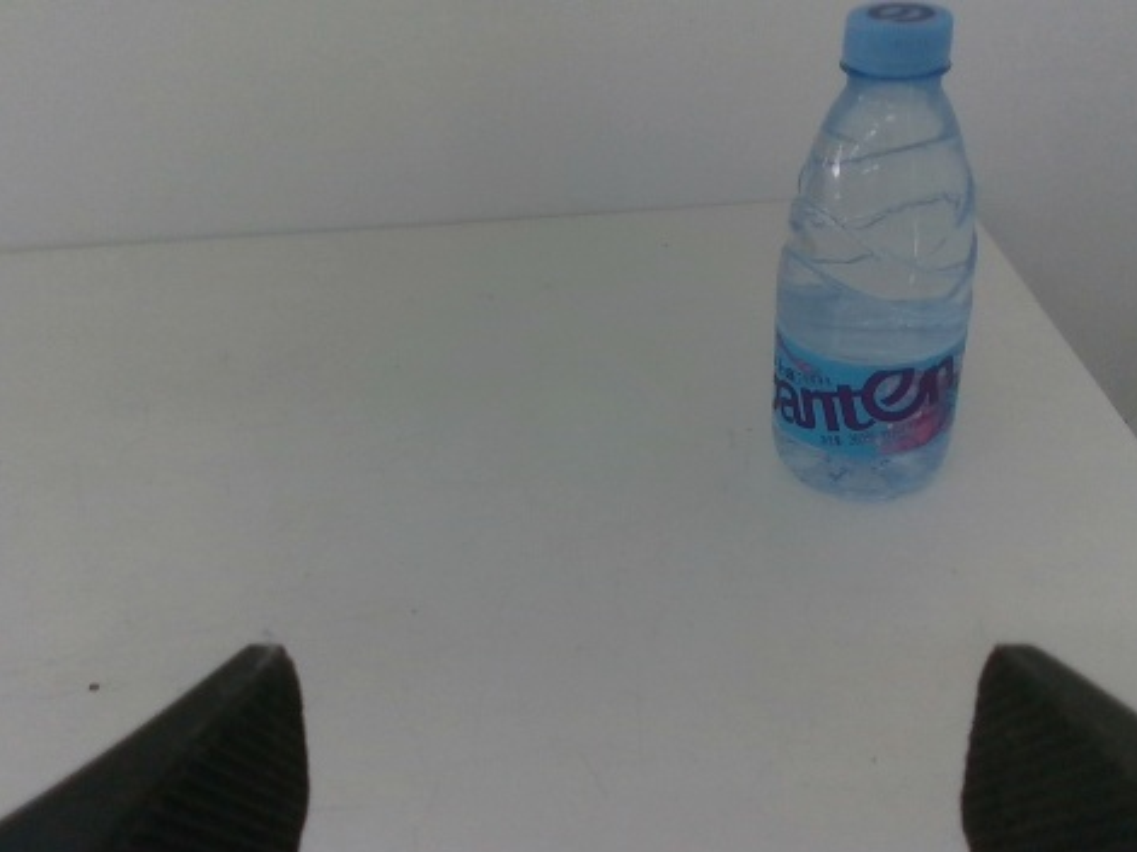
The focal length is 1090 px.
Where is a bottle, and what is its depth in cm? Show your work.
Pixel: (876, 267)
Endpoints: (787, 244), (973, 257)
Size in pixels = √((973 − 787)² + (257 − 244)²) = 186 px
Real size ≈ 6.1 cm
Depth = focal length × real size ÷ size in pixels = 1090 × 6.1 ÷ 186 = 35.7 cm
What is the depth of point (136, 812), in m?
0.082
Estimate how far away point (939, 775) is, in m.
0.304
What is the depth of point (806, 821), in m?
0.295
